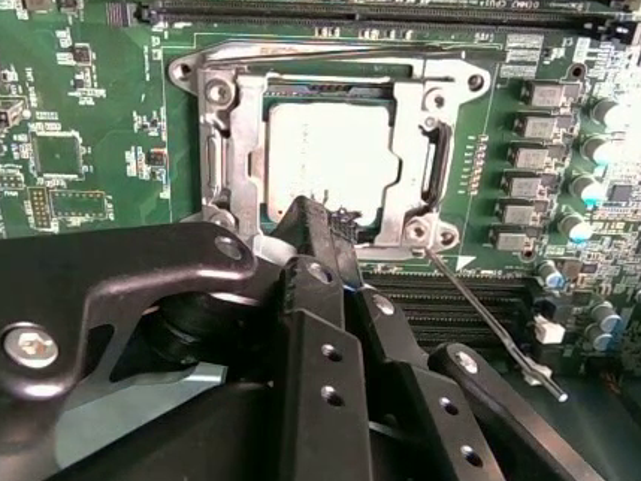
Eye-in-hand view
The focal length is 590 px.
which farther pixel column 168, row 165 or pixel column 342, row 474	pixel column 168, row 165
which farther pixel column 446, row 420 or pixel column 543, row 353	pixel column 543, row 353
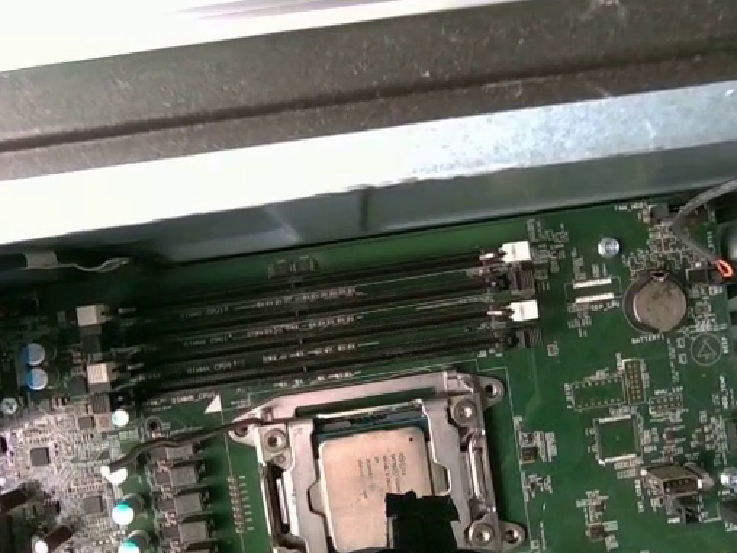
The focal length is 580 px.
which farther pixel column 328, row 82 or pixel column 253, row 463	pixel column 253, row 463
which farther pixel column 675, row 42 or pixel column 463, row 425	pixel column 463, row 425
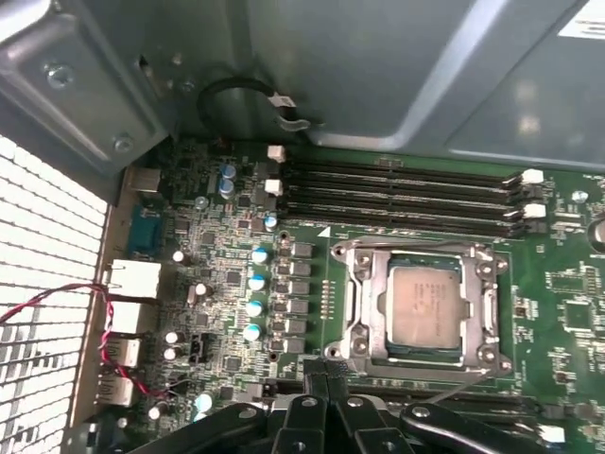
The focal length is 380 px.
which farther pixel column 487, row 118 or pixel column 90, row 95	pixel column 487, row 118
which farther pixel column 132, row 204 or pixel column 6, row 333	pixel column 132, row 204
